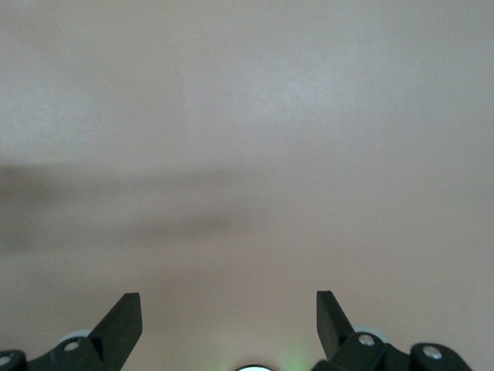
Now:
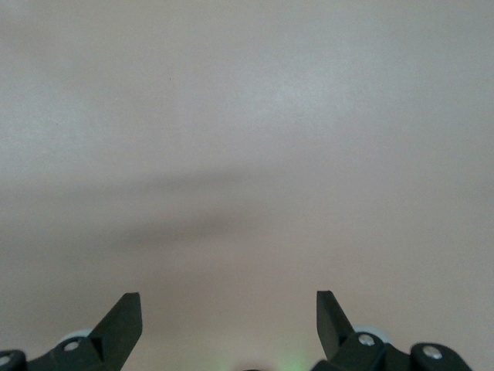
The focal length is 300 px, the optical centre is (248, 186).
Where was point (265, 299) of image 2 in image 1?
[268, 295]
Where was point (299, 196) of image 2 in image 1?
[304, 193]
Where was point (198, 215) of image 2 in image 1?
[203, 210]
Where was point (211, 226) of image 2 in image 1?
[216, 221]
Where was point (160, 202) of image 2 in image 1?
[165, 196]
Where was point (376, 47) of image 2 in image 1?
[383, 45]
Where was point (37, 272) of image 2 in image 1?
[41, 265]
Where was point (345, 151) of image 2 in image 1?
[350, 149]
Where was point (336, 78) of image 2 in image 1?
[343, 76]
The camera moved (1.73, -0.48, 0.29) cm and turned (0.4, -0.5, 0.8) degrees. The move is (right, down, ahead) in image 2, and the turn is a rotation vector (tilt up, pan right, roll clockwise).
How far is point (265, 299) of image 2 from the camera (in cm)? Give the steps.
Match in image 1: (268, 295)
Lens distortion: small
Without the rotation = (268, 295) rotated by (-0.4, 0.5, -0.8) degrees = (272, 297)
Disparity in x = 272 - 265 = 7 px, too small to triangulate
Estimated depth ≈ 67.3 cm
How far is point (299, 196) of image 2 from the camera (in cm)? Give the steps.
Match in image 1: (304, 193)
Lens distortion: small
Without the rotation = (304, 193) rotated by (-0.4, 0.5, -0.8) degrees = (307, 194)
Disparity in x = 307 - 299 = 8 px, too small to triangulate
Estimated depth ≈ 62.8 cm
